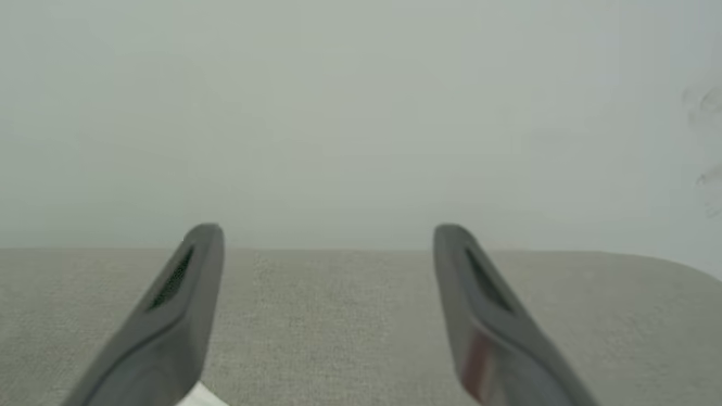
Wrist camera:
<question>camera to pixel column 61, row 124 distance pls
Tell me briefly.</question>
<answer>Close to 60.1 centimetres.</answer>
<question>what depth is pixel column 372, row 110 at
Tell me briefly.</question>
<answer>60.5 centimetres from the camera.</answer>
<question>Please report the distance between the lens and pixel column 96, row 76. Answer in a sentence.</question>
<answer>The camera is 58.3 centimetres from pixel column 96, row 76.</answer>
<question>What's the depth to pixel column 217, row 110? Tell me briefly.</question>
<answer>Roughly 59.9 centimetres from the viewpoint.</answer>
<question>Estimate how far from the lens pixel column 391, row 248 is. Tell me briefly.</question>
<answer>66.4 centimetres.</answer>
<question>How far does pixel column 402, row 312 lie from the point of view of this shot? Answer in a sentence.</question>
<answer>The camera is 38.7 centimetres from pixel column 402, row 312.</answer>
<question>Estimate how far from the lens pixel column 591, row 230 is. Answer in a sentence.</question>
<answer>It's about 66.6 centimetres away.</answer>
